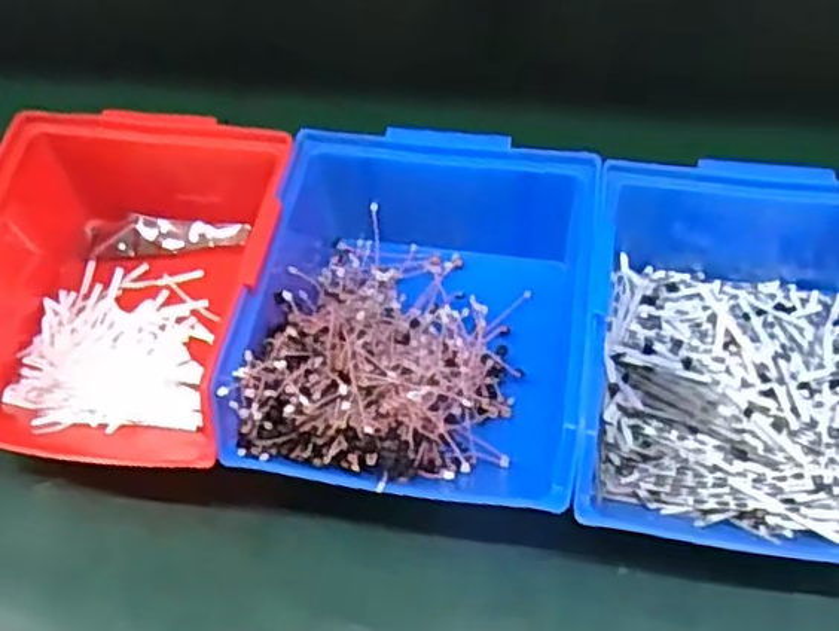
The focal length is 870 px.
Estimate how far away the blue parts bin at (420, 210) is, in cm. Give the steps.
Endpoints: (231, 324), (587, 324)
True size ~ 14.2 cm
Size in the image = 587 - 231 = 356 px
Distance = focal length * true size / size in the image = 870 * 14.2 / 356 = 34.7 cm
